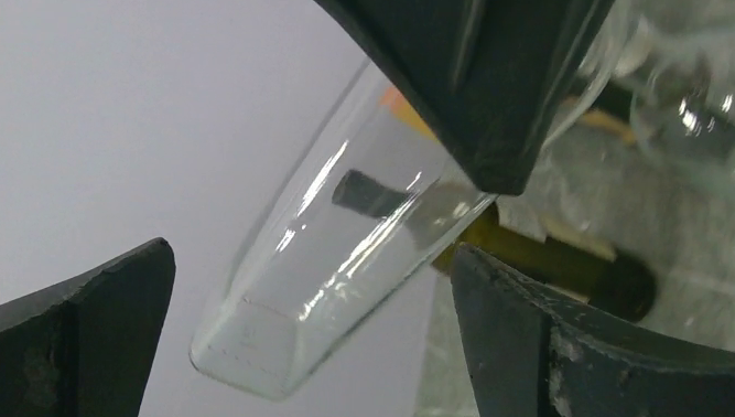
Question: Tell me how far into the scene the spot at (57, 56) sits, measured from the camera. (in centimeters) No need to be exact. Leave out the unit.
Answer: 55

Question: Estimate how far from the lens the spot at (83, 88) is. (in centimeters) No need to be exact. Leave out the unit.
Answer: 56

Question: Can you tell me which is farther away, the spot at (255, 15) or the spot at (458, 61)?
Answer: spot at (255, 15)

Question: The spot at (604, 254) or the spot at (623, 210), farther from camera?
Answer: spot at (623, 210)

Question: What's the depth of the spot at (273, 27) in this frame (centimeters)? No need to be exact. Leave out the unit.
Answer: 69

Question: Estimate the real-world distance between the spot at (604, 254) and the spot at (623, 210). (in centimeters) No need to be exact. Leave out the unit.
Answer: 10

